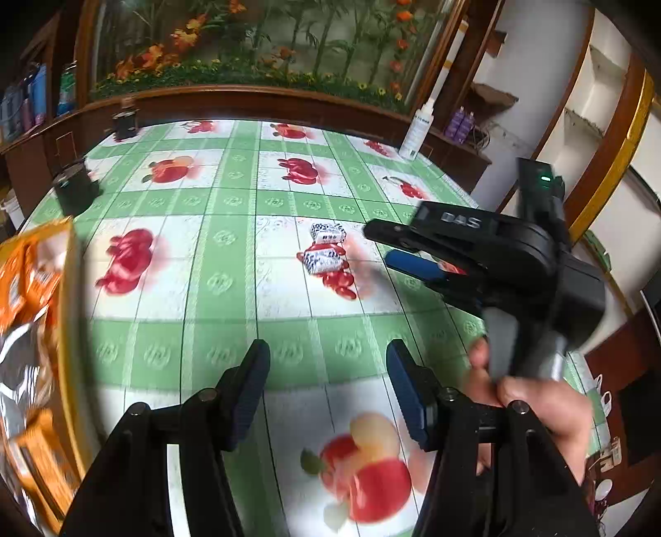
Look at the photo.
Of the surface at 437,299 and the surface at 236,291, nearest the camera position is the surface at 236,291.
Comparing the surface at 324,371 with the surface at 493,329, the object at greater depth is the surface at 324,371.
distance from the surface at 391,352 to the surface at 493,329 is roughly 64 millimetres
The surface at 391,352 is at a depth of 113 millimetres.
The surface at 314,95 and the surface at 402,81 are 516 millimetres apart.
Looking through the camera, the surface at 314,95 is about 964 millimetres away.
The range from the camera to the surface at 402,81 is 1030 millimetres.
